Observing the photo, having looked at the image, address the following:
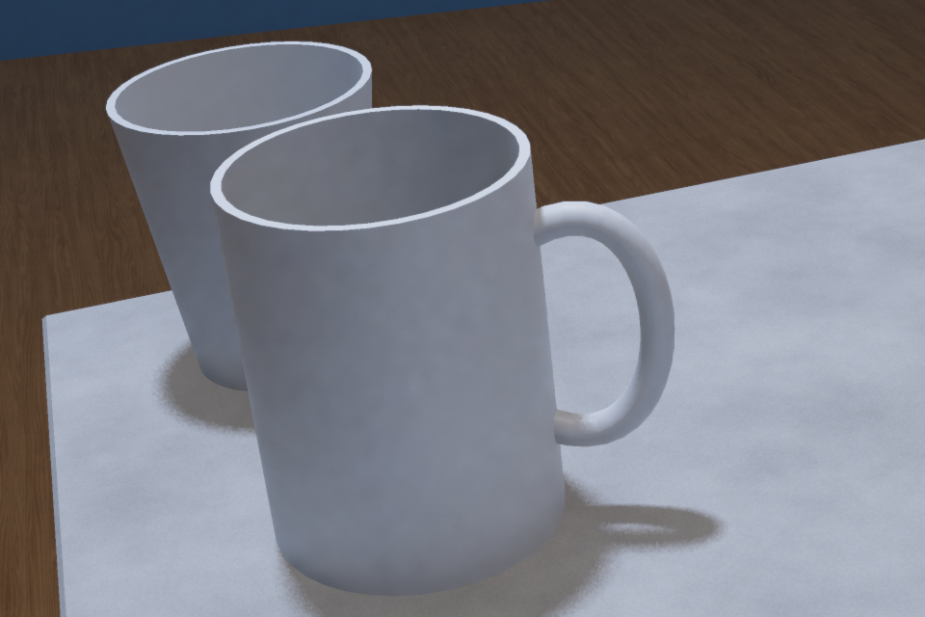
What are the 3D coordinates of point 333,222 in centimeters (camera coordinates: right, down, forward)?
(-4.0, -2.6, 54.7)

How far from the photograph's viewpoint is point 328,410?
0.485 m

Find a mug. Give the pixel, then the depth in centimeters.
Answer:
(413, 342), 47.3 centimeters

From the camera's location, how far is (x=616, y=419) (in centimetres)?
52.0

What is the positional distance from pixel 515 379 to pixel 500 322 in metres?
0.020

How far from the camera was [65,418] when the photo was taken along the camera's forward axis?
62.7 cm

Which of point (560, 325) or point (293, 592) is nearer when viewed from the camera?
point (293, 592)

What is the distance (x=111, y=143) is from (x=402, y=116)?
8.905 ft

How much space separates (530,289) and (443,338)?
34mm

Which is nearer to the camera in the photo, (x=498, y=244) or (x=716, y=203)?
(x=498, y=244)

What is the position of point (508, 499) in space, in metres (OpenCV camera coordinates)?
(0.013, 0.054, 0.507)

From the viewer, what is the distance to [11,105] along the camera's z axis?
342.3 centimetres

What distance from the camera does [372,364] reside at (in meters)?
0.476

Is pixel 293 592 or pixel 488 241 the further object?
pixel 293 592

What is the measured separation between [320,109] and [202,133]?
3.9 cm

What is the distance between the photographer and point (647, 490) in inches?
21.42

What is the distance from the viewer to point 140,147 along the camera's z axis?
0.586 m

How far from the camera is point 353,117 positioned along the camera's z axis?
536mm
